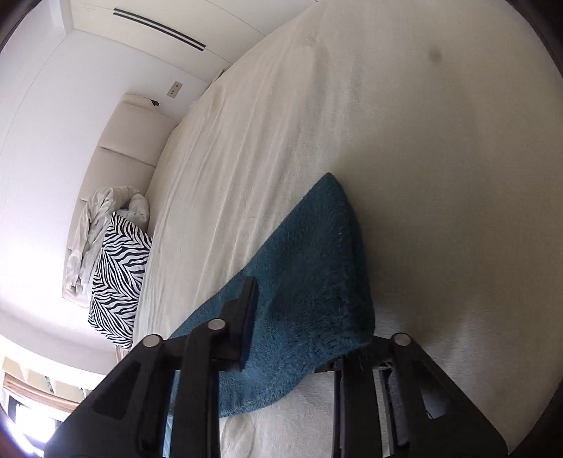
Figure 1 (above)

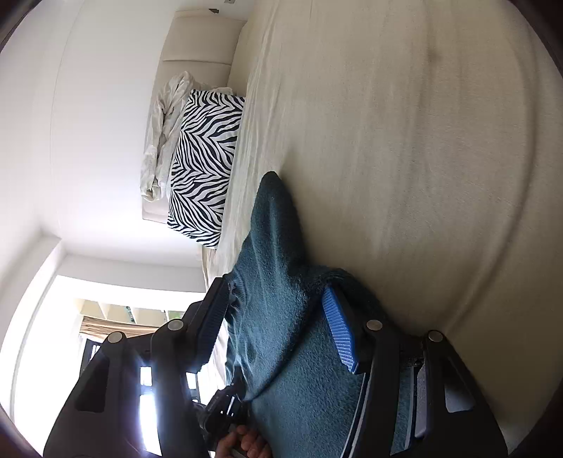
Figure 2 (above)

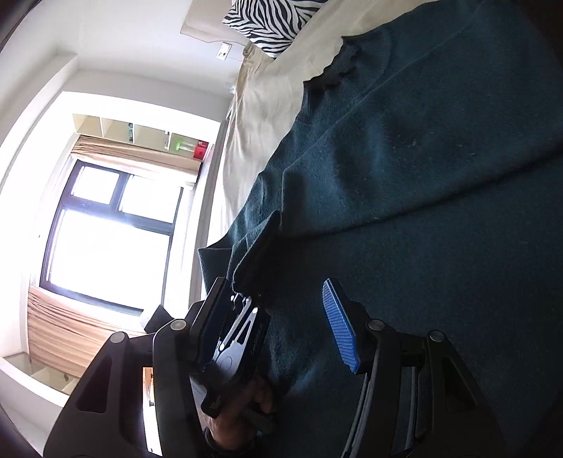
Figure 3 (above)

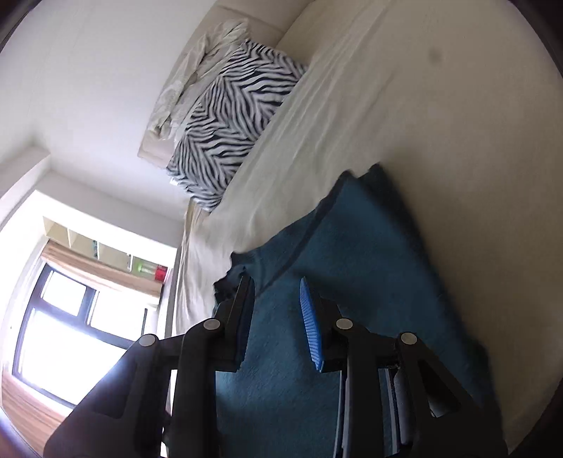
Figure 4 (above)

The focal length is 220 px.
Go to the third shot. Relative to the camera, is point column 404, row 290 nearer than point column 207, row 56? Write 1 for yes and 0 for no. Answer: 1
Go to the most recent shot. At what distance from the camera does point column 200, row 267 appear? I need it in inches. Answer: Approx. 24.1 inches
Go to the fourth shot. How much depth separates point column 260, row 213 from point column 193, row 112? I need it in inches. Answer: Approx. 10.5 inches
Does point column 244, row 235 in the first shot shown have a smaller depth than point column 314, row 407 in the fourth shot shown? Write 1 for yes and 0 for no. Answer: 0
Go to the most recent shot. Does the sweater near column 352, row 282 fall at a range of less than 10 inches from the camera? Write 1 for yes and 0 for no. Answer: 1
